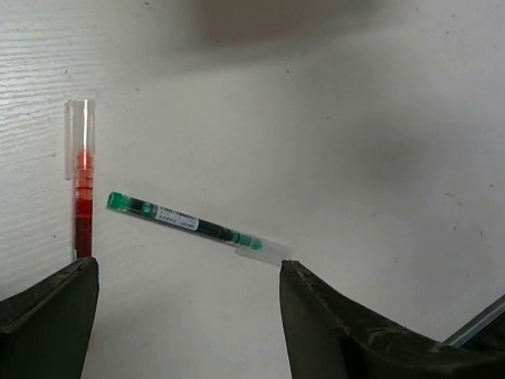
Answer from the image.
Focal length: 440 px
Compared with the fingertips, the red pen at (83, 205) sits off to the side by 6 centimeters to the left.
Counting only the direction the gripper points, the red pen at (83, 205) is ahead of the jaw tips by 8 centimeters.
